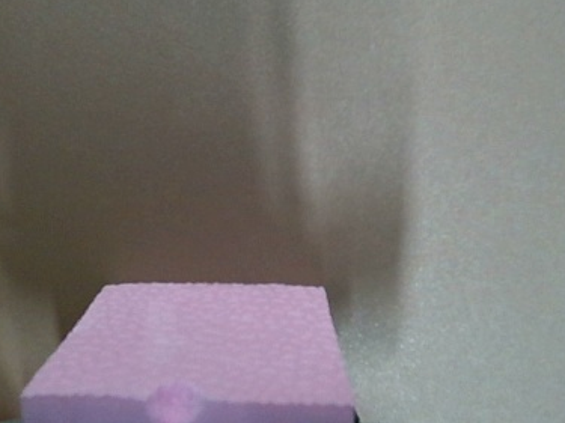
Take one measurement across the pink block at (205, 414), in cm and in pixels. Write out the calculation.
Real span ~ 5.9 cm
Edge pixels: (23, 414), (353, 414)
Apparent span = 353 - 23 = 330 px
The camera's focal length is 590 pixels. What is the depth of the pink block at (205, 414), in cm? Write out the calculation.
Distance from the camera = focal length * real span / apparent span = 590 * 5.9 / 330 = 10.5 cm
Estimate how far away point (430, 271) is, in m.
0.156
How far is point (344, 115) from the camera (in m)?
0.147
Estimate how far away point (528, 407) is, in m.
0.164
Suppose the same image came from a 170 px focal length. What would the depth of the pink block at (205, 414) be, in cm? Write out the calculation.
Distance from the camera = focal length * real span / apparent span = 170 * 5.9 / 330 = 3.0 cm
